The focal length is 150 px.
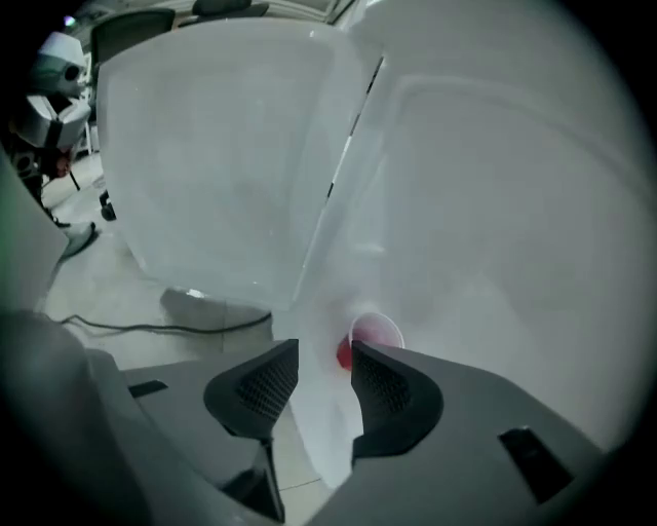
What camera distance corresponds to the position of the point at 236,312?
0.269m

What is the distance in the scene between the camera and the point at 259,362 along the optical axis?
0.064 metres

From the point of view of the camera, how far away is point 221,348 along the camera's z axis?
0.723 ft

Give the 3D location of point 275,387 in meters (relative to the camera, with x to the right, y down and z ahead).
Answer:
(-0.029, 0.068, 0.070)

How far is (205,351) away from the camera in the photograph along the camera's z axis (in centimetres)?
20.6

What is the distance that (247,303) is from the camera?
28.3 cm

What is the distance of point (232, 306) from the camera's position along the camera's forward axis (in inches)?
10.76

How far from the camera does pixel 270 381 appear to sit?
66mm

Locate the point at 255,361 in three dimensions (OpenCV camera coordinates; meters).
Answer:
(-0.035, 0.047, 0.064)

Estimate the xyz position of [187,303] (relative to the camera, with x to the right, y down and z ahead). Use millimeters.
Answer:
(-280, 78, 242)

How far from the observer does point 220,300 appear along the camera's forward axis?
10.68 inches

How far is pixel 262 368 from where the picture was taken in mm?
63
